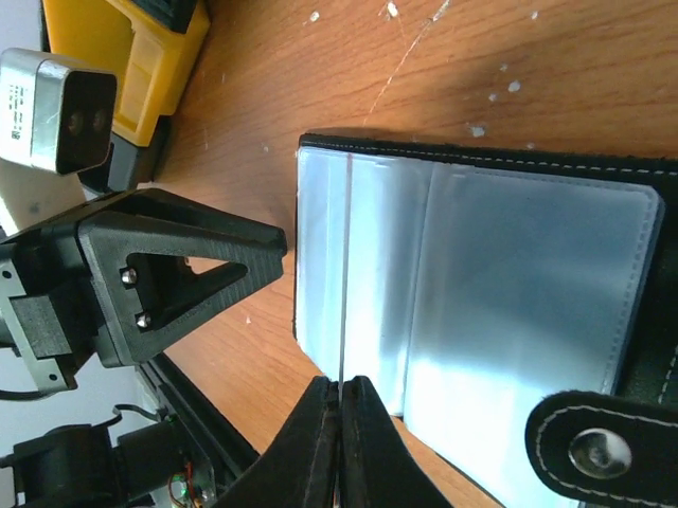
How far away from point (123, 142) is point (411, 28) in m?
0.271

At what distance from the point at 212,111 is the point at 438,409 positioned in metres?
0.239

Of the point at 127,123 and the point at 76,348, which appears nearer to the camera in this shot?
the point at 76,348

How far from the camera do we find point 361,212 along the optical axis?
15.1 cm

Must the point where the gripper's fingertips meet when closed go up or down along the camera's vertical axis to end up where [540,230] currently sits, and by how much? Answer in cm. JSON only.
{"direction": "up", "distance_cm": 3.8}

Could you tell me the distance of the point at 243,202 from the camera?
25.9 centimetres

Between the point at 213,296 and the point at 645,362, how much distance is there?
155 mm

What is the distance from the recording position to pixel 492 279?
113 millimetres

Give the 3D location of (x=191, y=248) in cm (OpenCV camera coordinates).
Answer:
(-6.2, -0.2, 17.3)

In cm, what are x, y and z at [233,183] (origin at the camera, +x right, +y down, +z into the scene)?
(-6.8, -4.4, 26.7)

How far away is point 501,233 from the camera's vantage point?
0.359 feet

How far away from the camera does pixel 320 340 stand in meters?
0.184

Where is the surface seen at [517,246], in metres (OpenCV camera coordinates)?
(0.046, -0.002, 0.107)

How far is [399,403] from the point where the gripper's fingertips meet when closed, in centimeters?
6.5

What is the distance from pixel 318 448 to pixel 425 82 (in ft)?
0.381

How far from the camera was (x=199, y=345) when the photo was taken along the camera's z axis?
0.369m

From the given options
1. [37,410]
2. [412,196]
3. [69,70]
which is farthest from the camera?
[37,410]

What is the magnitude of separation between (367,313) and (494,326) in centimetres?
5.2

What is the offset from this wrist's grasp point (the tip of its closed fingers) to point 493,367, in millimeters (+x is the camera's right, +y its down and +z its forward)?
(42, 0, 21)

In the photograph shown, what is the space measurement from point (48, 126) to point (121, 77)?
198 millimetres

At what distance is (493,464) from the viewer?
12.1 centimetres

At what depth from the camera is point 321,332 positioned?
0.599 feet

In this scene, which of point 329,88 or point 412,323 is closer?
point 412,323

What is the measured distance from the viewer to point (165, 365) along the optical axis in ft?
1.558

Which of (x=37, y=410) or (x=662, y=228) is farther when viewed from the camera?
(x=37, y=410)

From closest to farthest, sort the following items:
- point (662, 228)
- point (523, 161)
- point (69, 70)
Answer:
point (662, 228), point (523, 161), point (69, 70)

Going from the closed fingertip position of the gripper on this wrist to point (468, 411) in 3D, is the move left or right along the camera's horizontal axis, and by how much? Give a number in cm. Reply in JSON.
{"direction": "right", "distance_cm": 3.8}
